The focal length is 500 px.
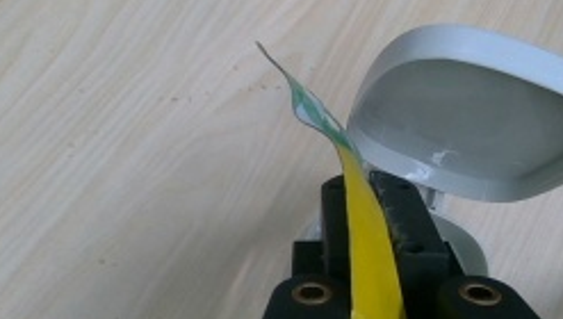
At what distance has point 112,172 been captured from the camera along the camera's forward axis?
11.17 inches

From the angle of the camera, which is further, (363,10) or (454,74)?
(363,10)

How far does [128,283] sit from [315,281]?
21.4 centimetres

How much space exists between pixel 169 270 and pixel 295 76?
0.140m

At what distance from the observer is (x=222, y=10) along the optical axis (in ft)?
1.071

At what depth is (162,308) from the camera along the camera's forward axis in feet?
0.859

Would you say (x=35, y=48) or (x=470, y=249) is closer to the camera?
(x=470, y=249)

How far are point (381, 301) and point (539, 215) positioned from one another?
27.2 centimetres

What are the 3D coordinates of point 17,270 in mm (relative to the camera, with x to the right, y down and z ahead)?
(-135, 57, 262)

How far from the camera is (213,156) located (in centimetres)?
29.3

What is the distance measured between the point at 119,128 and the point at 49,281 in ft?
0.298

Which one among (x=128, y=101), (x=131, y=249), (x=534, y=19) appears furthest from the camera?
(x=534, y=19)

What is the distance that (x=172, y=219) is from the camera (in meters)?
0.278

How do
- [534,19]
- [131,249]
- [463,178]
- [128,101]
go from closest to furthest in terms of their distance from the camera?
[463,178] → [131,249] → [128,101] → [534,19]

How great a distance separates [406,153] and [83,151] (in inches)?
7.44

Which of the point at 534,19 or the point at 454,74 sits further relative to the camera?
the point at 534,19

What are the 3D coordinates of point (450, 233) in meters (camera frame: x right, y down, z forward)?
(0.065, 0.029, 0.185)

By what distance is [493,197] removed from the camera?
0.588ft

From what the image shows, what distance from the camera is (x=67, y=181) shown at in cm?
28.0

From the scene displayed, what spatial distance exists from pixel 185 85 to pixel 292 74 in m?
0.066

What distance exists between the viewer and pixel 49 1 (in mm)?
316

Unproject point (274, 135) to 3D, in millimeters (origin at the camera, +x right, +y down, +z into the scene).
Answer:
(-3, -14, 301)

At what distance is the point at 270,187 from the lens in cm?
29.0
